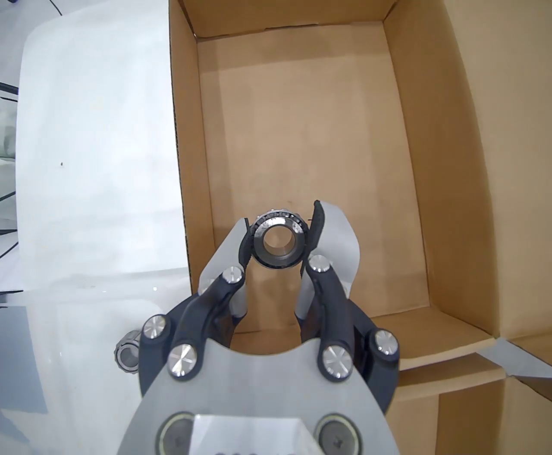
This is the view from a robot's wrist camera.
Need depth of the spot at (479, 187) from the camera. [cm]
13.4 cm
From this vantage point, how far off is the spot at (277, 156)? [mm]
201 mm
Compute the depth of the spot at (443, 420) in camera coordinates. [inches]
7.1 in
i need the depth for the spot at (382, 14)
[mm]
190 mm
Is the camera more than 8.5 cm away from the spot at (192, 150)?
yes
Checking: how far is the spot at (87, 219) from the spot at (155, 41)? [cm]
20.6 cm
